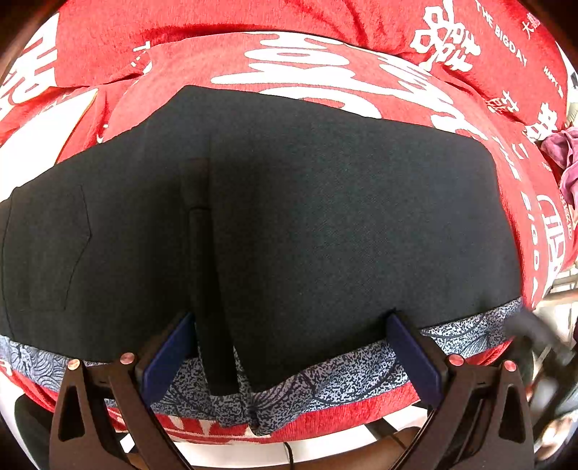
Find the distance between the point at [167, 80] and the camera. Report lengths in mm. approximately 178 mm
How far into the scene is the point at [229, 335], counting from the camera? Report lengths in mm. approximately 98 mm
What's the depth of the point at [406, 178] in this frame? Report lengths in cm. approximately 12.3 cm
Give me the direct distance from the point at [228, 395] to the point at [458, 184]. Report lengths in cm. approximately 20.3 cm
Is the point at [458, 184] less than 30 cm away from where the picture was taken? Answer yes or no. yes
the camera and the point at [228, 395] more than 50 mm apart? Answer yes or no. yes
